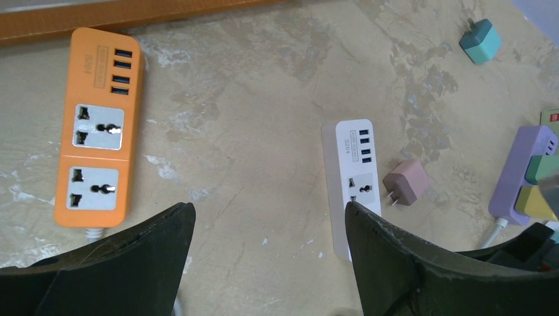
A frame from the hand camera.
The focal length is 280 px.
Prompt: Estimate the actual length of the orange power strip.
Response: 6 inches.

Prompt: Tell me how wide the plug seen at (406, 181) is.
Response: 2 inches.

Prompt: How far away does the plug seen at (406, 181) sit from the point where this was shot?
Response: 13 inches.

